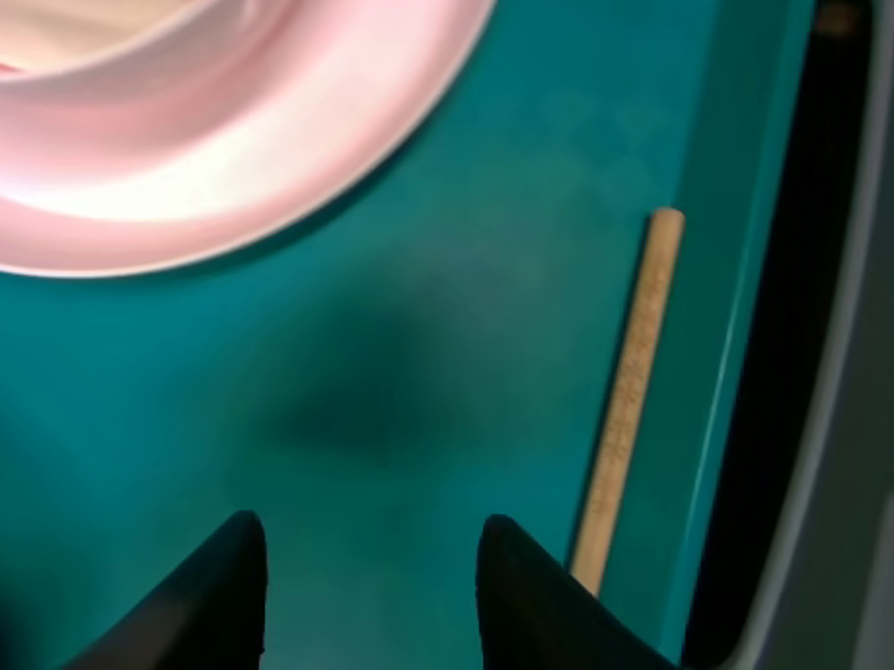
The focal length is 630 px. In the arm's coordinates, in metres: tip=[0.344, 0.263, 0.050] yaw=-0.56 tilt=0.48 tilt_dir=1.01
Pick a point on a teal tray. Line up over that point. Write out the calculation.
Teal tray: at (341, 380)
Going straight down, the gripper lands at: (367, 477)
Gap right in the picture ≈ -0.007 m
Gap up in the picture ≈ 0.023 m
Picture right, in the arm's axes = (cos(yaw), sin(yaw)) = (cos(-0.56), sin(-0.56)) = (0.847, -0.531)
Picture up, in the arm's axes = (-sin(yaw), cos(yaw)) = (0.531, 0.847)
Move = gap right × picture right + gap up × picture up = -0.007 × (0.847, -0.531) + 0.023 × (0.531, 0.847) = (0.006, 0.023) m
Goal = tip + move = (0.344, 0.263) + (0.006, 0.023) = (0.350, 0.286) m
Distance to move = √(0.006² + 0.023²) = 0.024 m
Lined up before moving (within 0.02 m)? 0.024 ≥ 0.02, so no
